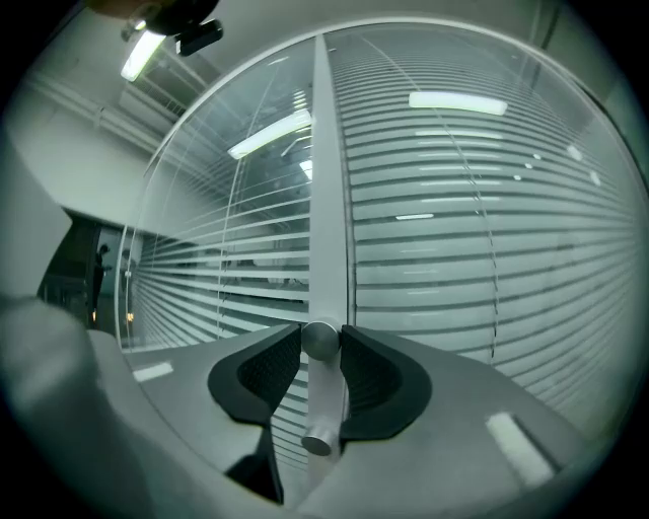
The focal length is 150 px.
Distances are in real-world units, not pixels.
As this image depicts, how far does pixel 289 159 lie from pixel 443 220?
0.721 ft

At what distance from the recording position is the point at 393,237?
0.479 ft

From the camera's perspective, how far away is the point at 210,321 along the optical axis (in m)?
0.207

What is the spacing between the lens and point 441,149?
13.8 centimetres

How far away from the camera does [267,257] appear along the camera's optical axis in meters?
0.189

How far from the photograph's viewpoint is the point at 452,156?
0.433ft

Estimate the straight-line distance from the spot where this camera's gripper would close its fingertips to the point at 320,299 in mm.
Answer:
25

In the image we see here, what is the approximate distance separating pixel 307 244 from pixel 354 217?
0.061 metres

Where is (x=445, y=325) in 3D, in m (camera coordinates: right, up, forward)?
(0.114, -0.066, 0.116)

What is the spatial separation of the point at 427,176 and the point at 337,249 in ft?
0.441

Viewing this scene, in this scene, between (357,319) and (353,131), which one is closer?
(357,319)

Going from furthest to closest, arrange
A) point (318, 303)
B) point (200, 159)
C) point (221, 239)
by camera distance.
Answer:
1. point (200, 159)
2. point (221, 239)
3. point (318, 303)

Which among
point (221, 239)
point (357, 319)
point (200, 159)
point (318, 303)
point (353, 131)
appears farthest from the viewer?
point (200, 159)

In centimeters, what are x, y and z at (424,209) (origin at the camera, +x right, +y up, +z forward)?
(10.3, 4.9, 13.9)

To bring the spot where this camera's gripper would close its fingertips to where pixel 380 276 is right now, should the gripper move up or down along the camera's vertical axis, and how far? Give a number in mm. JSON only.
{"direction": "up", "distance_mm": 33}

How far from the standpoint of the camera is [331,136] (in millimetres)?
152

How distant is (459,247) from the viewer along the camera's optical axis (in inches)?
4.79

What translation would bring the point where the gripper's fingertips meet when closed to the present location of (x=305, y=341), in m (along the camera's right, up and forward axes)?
(-0.008, -0.012, 0.001)

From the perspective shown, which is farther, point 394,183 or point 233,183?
point 233,183

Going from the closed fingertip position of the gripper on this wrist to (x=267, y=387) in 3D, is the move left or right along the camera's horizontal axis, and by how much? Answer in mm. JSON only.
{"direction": "left", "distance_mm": 24}

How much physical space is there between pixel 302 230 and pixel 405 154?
0.515ft

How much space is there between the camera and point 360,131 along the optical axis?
0.586 feet

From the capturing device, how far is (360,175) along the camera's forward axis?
0.554 ft

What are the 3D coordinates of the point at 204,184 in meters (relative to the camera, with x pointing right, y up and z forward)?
(-0.282, 0.167, 0.284)

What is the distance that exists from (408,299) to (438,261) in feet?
0.157

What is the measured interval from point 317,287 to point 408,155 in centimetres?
18.4

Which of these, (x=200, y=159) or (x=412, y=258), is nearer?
(x=412, y=258)
